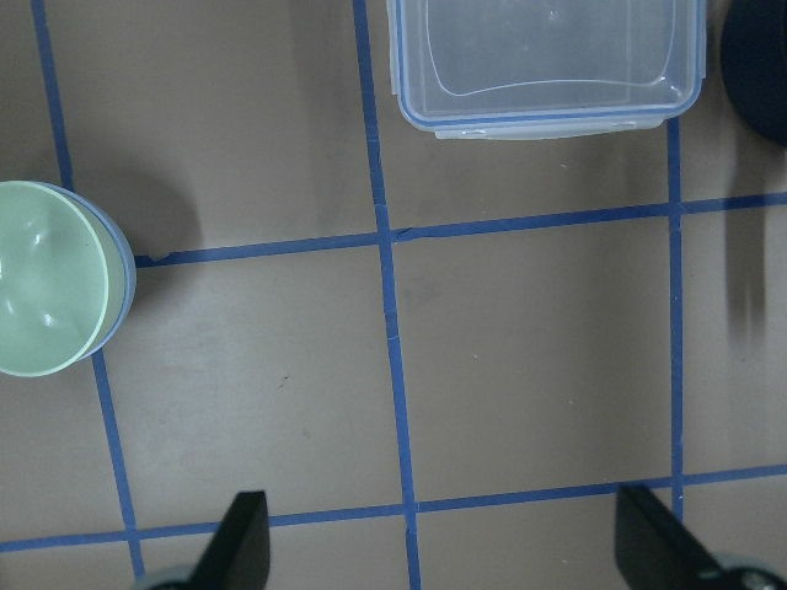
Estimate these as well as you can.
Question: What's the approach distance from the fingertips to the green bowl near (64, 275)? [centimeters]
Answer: Approx. 29.9 centimeters

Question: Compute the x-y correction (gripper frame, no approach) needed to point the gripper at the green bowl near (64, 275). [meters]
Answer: Left: 0.278 meters, up: 0.046 meters

